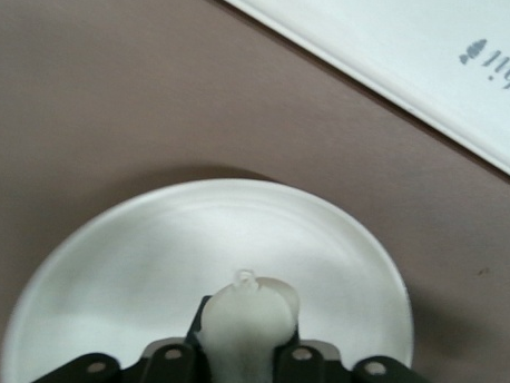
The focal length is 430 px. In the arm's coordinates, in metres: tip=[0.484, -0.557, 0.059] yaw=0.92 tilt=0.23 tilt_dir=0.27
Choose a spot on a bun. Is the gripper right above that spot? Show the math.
Bun: at (247, 337)
Going straight down, the gripper lands at: (234, 275)
Offset right in the image ≈ -0.004 m
Offset up in the image ≈ 0.026 m, after correcting for the viewing angle (in raw pixels, the point is below the landing spot)
Image right, in the arm's axes = (cos(yaw), sin(yaw)) = (cos(0.92), sin(0.92)) = (0.606, 0.796)
Image up, in the arm's axes = (-sin(yaw), cos(yaw)) = (-0.796, 0.606)
Move = offset right × image right + offset up × image up = -0.004 × (0.606, 0.796) + 0.026 × (-0.796, 0.606) = (-0.023, 0.013) m
Goal = tip + move = (0.484, -0.557) + (-0.023, 0.013) = (0.461, -0.544) m
Distance to move = √((-0.023)² + 0.013²) = 0.026 m
Lined up (within 0.02 m)? 0.026 ≥ 0.02, so no
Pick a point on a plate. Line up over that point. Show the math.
Plate: at (115, 272)
Going straight down, the gripper lands at: (234, 275)
Offset right in the image ≈ -0.057 m
Offset up in the image ≈ 0.008 m
Image right, in the arm's axes = (cos(yaw), sin(yaw)) = (cos(0.92), sin(0.92)) = (0.606, 0.796)
Image up, in the arm's axes = (-sin(yaw), cos(yaw)) = (-0.796, 0.606)
Move = offset right × image right + offset up × image up = -0.057 × (0.606, 0.796) + 0.008 × (-0.796, 0.606) = (-0.041, -0.041) m
Goal = tip + move = (0.484, -0.557) + (-0.041, -0.041) = (0.443, -0.598) m
Distance to move = √((-0.041)² + (-0.041)²) = 0.058 m
Lined up to begin with (within 0.02 m)? 0.058 ≥ 0.02, so no
